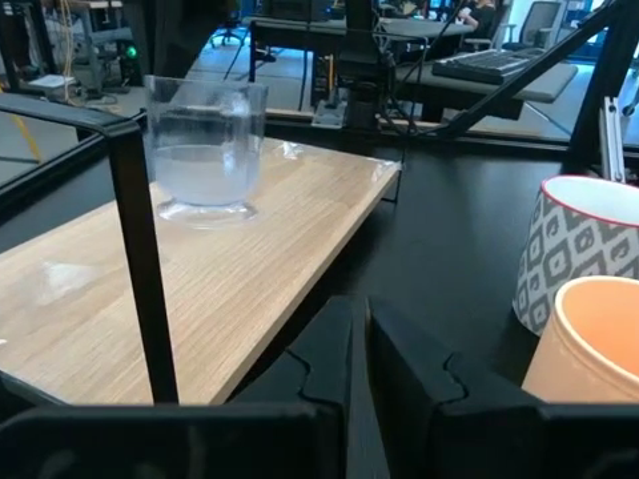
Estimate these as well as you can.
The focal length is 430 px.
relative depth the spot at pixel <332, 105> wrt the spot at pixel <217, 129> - 55.7 centimetres
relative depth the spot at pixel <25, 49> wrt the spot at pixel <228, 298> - 352.3 centimetres
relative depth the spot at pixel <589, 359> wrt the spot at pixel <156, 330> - 3.6 centimetres
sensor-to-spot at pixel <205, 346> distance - 22.2 centimetres
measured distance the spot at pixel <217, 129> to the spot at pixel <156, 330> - 13.2 centimetres
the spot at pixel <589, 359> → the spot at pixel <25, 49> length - 483.0 centimetres
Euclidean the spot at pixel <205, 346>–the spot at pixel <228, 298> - 4.3 centimetres
